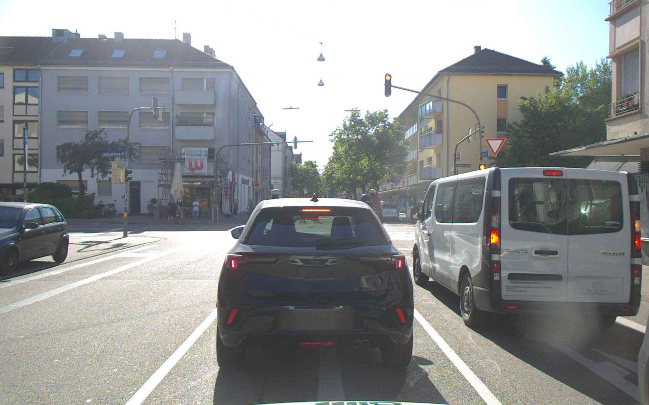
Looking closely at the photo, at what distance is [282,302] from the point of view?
4.44 meters

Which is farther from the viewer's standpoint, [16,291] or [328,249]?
[16,291]

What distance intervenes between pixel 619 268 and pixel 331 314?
12.5ft

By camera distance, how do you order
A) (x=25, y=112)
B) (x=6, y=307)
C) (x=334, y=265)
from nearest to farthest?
1. (x=334, y=265)
2. (x=6, y=307)
3. (x=25, y=112)

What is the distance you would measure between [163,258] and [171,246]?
12.7 feet

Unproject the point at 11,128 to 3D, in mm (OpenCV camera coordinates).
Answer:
(-27137, -5799, 46538)

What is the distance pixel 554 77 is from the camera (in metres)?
47.8

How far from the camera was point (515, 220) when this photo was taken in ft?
20.5

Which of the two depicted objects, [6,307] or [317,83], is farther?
[317,83]

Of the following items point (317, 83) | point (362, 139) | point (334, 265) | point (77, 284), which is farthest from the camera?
point (362, 139)

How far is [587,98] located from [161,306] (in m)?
42.4

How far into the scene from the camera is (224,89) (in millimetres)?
46751

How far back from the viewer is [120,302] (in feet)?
27.4

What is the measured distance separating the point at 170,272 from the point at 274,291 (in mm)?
8066

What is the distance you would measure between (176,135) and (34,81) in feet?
47.8

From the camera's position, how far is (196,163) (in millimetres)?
44265

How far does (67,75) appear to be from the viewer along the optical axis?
46.5 meters

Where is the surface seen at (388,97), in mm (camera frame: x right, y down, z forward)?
(2382, -3963, 22224)

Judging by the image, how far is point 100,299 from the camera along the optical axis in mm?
8544

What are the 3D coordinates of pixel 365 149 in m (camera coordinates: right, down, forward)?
(3.47, -4.60, 52.92)

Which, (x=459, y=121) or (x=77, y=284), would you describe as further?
(x=459, y=121)

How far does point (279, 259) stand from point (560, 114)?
40.7 m

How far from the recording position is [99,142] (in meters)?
38.5
